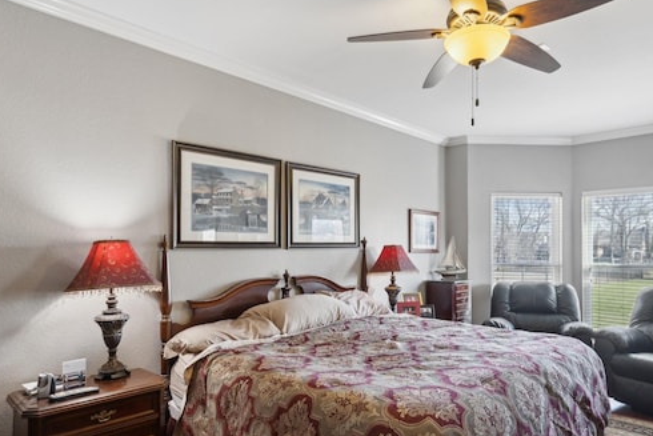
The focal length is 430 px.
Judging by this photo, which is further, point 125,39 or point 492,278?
point 492,278

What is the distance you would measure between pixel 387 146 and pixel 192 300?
2.77 metres

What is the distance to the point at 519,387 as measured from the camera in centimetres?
189

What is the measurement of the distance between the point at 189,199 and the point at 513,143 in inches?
165

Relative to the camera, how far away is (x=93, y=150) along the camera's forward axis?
2843mm

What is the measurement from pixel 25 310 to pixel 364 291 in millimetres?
2785

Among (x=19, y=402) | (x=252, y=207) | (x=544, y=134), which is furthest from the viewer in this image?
(x=544, y=134)

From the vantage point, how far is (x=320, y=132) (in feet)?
13.6

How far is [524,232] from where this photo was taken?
547 cm

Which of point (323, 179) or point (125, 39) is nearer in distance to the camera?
point (125, 39)

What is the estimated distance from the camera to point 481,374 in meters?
1.93

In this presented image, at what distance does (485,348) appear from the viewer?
2450 millimetres

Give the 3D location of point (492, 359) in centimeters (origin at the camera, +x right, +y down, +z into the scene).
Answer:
(89, 75, 218)

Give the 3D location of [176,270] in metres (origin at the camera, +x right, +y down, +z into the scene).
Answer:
(-1.04, 0.37, 3.11)

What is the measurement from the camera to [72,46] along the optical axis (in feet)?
9.23

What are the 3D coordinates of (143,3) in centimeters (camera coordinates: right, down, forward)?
(-107, -126, 274)

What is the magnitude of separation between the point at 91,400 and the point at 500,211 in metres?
4.90

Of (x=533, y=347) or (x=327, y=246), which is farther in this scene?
(x=327, y=246)

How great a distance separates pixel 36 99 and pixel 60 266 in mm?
958

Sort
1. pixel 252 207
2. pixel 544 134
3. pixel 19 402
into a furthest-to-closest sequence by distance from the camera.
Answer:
1. pixel 544 134
2. pixel 252 207
3. pixel 19 402

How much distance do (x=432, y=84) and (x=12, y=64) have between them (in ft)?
8.02

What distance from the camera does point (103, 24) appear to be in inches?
114

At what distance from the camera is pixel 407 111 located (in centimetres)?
458
